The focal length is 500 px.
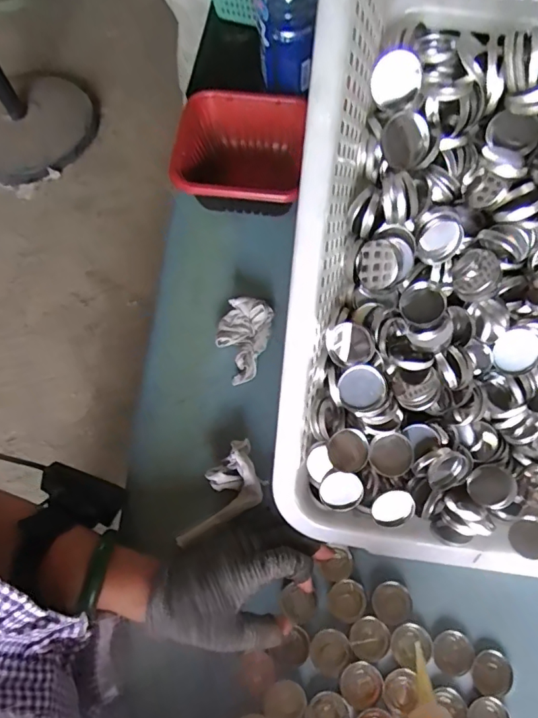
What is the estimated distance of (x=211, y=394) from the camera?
20.30 inches

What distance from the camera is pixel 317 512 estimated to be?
0.391 m

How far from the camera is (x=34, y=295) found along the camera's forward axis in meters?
1.450

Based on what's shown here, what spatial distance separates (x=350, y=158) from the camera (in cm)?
36.0

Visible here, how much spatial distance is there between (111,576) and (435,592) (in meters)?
0.273

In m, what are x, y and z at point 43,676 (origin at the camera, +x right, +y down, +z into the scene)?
(-0.117, 0.166, 0.248)

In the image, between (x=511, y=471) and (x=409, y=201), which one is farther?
(x=511, y=471)

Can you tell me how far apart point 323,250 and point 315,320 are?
4.7 centimetres

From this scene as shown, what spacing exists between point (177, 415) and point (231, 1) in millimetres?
609

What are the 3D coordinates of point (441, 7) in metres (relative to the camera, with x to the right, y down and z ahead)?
(0.122, -0.241, 0.374)

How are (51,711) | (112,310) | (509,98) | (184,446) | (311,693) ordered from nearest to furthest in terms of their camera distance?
1. (51,711)
2. (509,98)
3. (311,693)
4. (184,446)
5. (112,310)

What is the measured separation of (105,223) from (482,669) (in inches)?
59.16

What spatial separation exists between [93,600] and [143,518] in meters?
0.079

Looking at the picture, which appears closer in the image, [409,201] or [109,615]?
[409,201]

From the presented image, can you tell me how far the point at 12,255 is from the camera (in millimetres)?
1551

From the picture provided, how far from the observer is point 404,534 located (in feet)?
1.274

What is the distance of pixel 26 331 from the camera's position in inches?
52.62

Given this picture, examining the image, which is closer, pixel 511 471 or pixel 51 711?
pixel 51 711

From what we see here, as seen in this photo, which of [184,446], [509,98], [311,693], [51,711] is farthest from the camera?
[184,446]

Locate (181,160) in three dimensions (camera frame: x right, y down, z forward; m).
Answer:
(-0.094, -0.215, 0.590)

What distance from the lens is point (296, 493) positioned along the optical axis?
38.3 cm

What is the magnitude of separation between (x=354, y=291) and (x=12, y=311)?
1275 mm

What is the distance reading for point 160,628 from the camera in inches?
14.36
